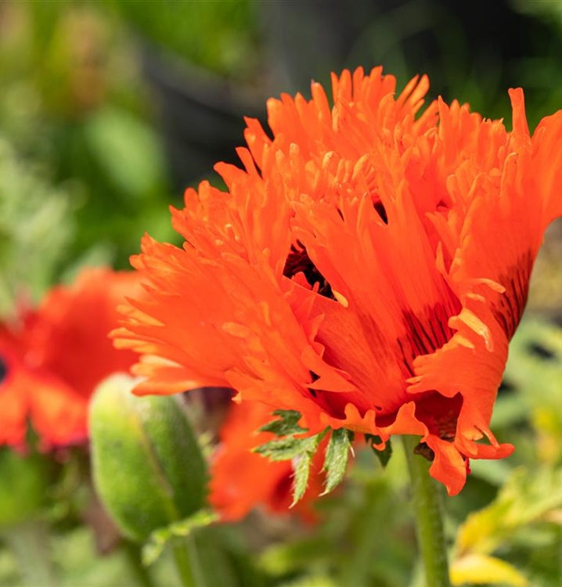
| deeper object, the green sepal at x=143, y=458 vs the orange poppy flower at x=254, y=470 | orange poppy flower |
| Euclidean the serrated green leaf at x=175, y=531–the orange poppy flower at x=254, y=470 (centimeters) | 7.6 |
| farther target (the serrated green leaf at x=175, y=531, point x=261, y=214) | serrated green leaf at x=175, y=531 |
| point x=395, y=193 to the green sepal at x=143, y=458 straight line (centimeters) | 10.2 |
